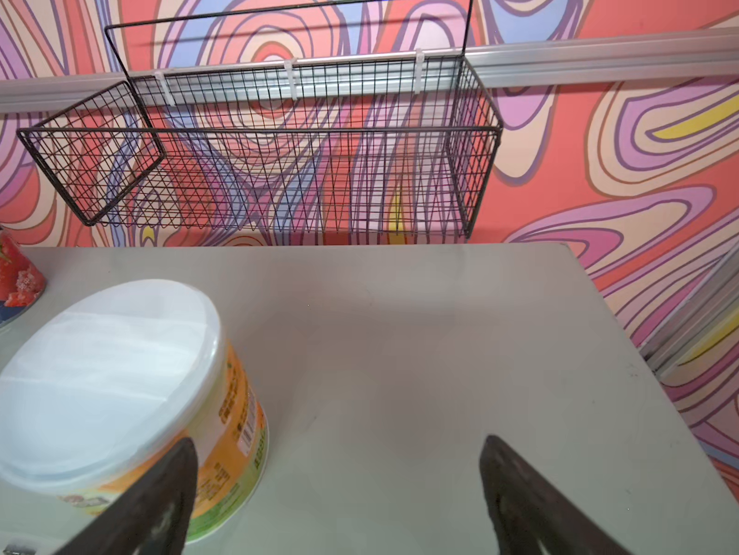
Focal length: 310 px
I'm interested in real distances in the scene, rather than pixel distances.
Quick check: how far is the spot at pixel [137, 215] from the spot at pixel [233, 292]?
40.2cm
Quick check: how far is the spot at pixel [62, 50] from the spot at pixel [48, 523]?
48.6cm
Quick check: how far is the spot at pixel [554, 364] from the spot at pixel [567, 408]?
2.5cm
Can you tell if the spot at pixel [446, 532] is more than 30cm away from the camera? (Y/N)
N
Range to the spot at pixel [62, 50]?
34.1cm
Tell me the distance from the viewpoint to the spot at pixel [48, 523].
13.4cm
